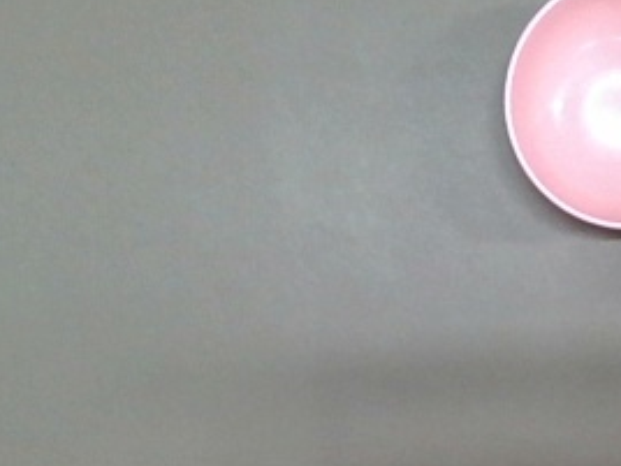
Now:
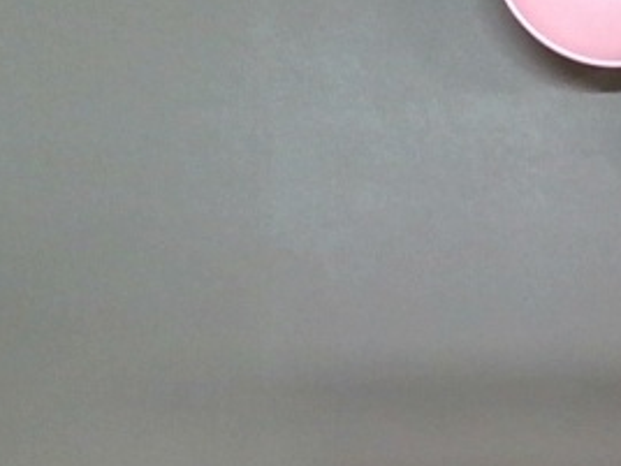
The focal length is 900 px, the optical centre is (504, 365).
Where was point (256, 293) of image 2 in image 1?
[281, 437]
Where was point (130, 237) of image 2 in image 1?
[160, 385]
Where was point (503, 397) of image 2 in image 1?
out of view
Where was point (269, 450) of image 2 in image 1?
out of view
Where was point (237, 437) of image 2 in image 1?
out of view
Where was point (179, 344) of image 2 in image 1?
out of view
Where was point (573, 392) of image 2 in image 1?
out of view
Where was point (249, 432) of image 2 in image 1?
out of view
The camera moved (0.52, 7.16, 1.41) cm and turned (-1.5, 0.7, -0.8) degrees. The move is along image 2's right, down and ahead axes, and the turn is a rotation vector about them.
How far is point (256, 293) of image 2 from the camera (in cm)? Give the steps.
Same point in image 1: (281, 437)
Lens distortion: small
Without the rotation = (281, 437) rotated by (1.5, -0.7, 0.8) degrees = (269, 410)
Disparity in y = 410 - 293 = 117 px
Pixels from centre = 410 - 365 = 45 px
Depth = (focal length * move down - pixels from centre * move ahead) / disparity = (900 * 7.16 - 45 * 1.41) / 117 = (6444 - 63.45) / 117 = 6380.55 / 117 = 54.5 cm
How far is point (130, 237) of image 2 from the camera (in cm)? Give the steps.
Same point in image 1: (160, 385)
Lens distortion: small
Without the rotation = (160, 385) rotated by (1.5, -0.7, 0.8) degrees = (147, 357)
Disparity in y = 357 - 237 = 120 px
Pixels from centre = 357 - 365 = -8 px
Depth = (focal length * move down - pixels from centre * move ahead) / disparity = (900 * 7.16 - (-8) * 1.41) / 120 = (6444 - (-11.28)) / 120 = 6455.28 / 120 = 53.8 cm
